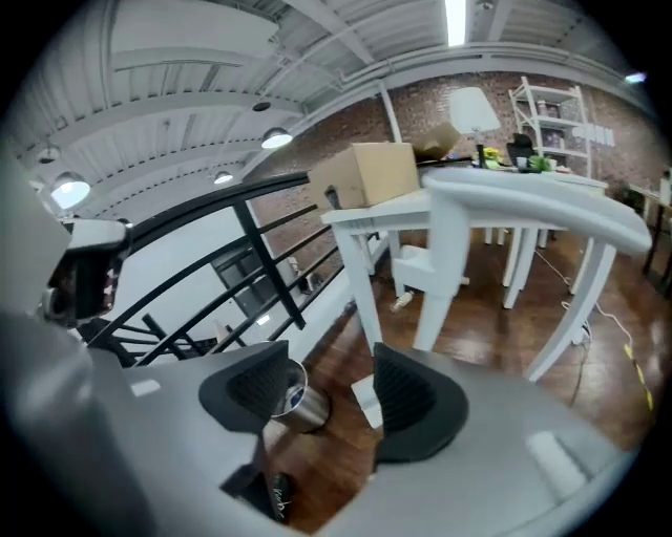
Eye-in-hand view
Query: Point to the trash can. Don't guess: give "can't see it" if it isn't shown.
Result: column 299, row 407
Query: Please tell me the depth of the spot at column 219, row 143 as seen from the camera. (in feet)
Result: 10.0
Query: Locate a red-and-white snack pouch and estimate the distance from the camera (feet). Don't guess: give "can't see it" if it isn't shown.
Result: can't see it
